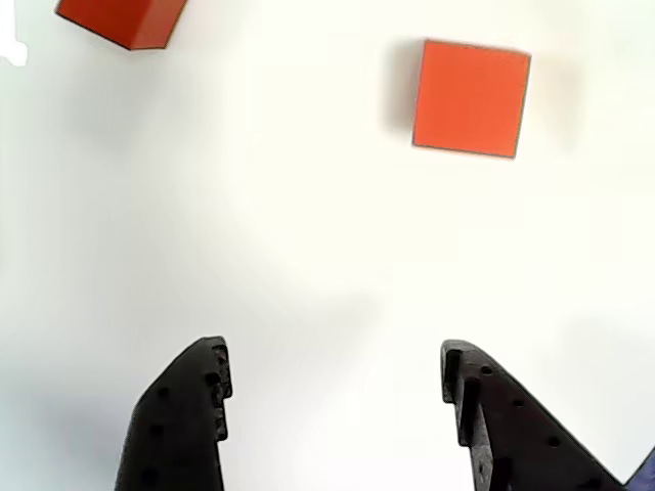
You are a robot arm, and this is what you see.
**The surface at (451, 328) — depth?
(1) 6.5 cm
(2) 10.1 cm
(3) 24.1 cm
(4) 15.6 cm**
4

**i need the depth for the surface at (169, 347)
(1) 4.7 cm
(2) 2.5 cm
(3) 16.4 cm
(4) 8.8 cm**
3

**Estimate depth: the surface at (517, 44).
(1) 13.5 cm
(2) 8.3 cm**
1

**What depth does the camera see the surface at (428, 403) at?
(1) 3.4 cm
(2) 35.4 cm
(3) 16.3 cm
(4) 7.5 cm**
3

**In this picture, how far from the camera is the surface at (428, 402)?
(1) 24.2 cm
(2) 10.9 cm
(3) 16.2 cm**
3

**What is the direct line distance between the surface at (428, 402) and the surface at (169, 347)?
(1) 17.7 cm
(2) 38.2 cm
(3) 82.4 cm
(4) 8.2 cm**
4

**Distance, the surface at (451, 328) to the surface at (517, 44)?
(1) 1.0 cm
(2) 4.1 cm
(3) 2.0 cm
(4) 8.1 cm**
4

